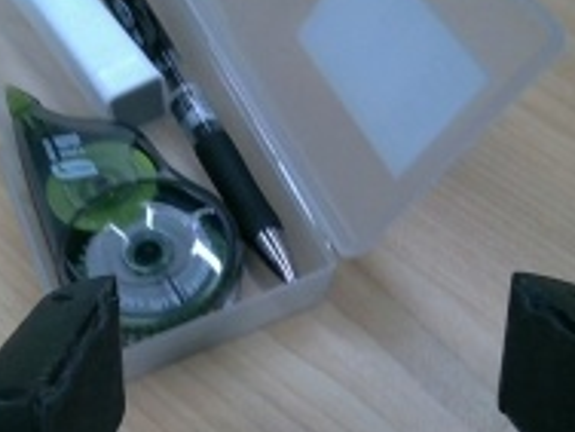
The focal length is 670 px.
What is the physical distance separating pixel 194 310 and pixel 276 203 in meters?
0.048

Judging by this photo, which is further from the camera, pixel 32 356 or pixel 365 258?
pixel 365 258

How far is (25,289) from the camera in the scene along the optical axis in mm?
183

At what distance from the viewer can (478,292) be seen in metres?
0.191

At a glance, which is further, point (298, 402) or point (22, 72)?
point (22, 72)

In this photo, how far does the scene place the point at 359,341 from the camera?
0.180 meters

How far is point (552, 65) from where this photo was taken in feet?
0.794

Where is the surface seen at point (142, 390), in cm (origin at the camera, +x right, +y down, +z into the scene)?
(-3.8, 4.6, 16.9)

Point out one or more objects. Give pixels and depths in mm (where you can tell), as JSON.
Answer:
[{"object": "clear plastic case", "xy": [405, 197]}, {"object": "white tube", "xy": [56, 7], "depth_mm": 212}, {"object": "black pen", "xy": [200, 136], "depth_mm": 203}, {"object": "green correction-tape roller", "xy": [133, 222], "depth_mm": 179}]

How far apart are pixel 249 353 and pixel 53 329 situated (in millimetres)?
100

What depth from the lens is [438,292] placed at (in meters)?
0.190

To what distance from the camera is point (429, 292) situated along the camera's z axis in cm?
19.0

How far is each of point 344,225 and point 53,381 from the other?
13.8 cm

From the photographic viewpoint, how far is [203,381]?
0.561 feet

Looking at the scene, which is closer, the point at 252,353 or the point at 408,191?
the point at 252,353

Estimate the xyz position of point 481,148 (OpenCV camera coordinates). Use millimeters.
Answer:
(62, -21, 220)

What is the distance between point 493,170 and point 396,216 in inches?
1.52

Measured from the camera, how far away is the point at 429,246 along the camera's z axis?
19.8cm
